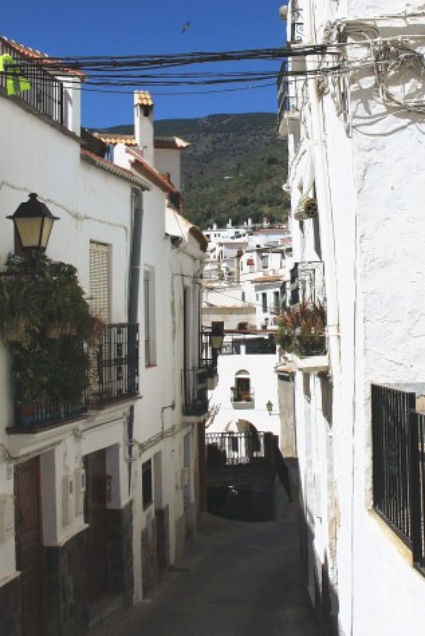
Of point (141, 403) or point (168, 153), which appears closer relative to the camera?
point (141, 403)

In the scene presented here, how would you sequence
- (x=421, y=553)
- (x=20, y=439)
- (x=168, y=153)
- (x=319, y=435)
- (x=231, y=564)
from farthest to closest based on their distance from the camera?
(x=168, y=153) → (x=231, y=564) → (x=319, y=435) → (x=20, y=439) → (x=421, y=553)

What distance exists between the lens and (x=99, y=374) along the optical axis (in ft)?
42.4

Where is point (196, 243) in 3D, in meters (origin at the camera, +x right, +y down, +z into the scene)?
(-0.35, -1.67, 22.51)

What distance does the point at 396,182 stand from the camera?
7913mm

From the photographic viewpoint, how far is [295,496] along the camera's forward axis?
27.8m

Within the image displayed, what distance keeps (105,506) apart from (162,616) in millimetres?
1774

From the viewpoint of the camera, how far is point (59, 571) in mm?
12198

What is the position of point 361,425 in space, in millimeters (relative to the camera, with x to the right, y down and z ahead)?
(1188, 848, 8170)

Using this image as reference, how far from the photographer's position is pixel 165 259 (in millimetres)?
18813

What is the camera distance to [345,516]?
9412 millimetres

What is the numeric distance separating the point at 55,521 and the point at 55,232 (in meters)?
3.33

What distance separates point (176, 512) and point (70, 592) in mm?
8035

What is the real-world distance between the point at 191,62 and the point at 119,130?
2101 centimetres

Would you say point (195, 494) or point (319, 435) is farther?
point (195, 494)

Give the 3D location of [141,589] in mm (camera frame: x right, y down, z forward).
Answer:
(-1088, 4216, 16560)

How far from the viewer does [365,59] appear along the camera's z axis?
7.89 metres

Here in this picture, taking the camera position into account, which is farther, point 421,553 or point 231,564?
point 231,564

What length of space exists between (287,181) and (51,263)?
7.29 meters

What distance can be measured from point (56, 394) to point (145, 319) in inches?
264

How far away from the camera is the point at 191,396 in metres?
21.8

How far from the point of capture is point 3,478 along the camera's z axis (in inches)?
402

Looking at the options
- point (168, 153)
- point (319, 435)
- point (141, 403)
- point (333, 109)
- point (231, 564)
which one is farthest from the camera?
point (168, 153)
